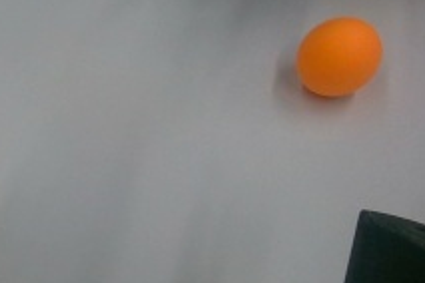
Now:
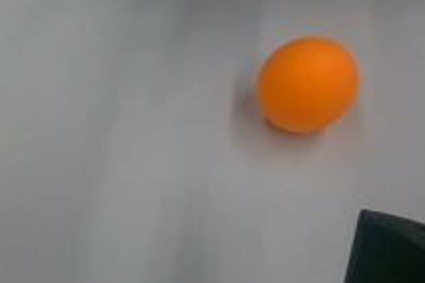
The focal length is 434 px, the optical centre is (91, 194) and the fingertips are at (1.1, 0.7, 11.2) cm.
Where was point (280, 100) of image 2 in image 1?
[315, 70]
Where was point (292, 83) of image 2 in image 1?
[325, 55]
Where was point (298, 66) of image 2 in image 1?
[330, 41]
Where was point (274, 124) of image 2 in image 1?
[310, 90]
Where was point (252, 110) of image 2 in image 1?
[292, 79]
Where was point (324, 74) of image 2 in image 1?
[353, 47]
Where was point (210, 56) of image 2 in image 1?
[258, 38]
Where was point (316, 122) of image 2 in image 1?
[346, 87]
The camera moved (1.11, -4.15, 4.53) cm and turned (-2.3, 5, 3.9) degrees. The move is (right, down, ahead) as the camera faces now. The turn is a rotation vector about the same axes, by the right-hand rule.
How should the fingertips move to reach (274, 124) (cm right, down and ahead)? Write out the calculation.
Match in image 1: (310, 90)
Lens distortion: small
Without the rotation = (310, 90) rotated by (2.3, -5, -3.9) degrees = (259, 63)
Disparity in y = 63 - 124 = -61 px
Pixels from centre = 63 - 194 = -131 px
Depth = (focal length * move down - pixels from centre * move ahead) / disparity = (434 * (-4.15) - (-131) * 4.53) / (-61) = (-1801.1 - (-593.43)) / (-61) = -1207.67 / (-61) = 19.8 cm
Right of the camera = (x - centre x) * depth / focal length = (274 - 91) * 19.8 / 434 = 8.3 cm
Down from the camera = (y - centre y) * depth / focal length = (124 - 194) * 19.8 / 434 = -3.2 cm
Offset = (right, down, depth) - fingertips = (8.3, -3.2, 19.8) - (1.1, 0.7, 11.2) = (7.2, -3.9, 8.6) cm
Between the fingers? no
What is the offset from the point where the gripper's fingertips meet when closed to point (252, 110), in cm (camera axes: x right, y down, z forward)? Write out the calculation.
Match in image 1: (292, 79)
Lens distortion: small
Without the rotation = (292, 79) rotated by (2.3, -5, -3.9) degrees = (241, 53)
Disparity in y = 53 - 110 = -57 px
Pixels from centre = 53 - 194 = -141 px
Depth = (focal length * move down - pixels from centre * move ahead) / disparity = (434 * (-4.15) - (-141) * 4.53) / (-57) = (-1801.1 - (-638.73)) / (-57) = -1162.37 / (-57) = 20.4 cm
Right of the camera = (x - centre x) * depth / focal length = (252 - 91) * 20.4 / 434 = 7.6 cm
Down from the camera = (y - centre y) * depth / focal length = (110 - 194) * 20.4 / 434 = -3.9 cm
Offset = (right, down, depth) - fingertips = (7.6, -3.9, 20.4) - (1.1, 0.7, 11.2) = (6.5, -4.6, 9.2) cm
Between the fingers? no
